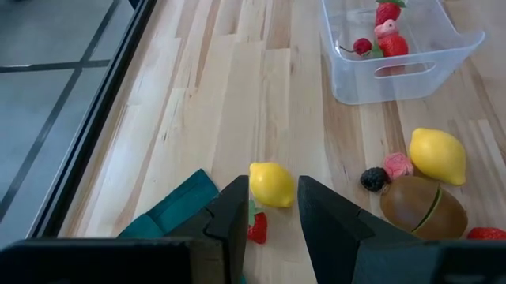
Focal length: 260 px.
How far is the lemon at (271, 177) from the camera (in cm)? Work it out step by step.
True size: about 4.5 cm
Edges: (271, 162), (271, 206)
Size in pixels = 206 - 162 = 44 px
Depth = focal length * true size / size in pixels = 260 * 4.5 / 44 = 26.6 cm
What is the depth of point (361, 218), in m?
0.069
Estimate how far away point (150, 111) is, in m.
0.378
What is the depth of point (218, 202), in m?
0.078
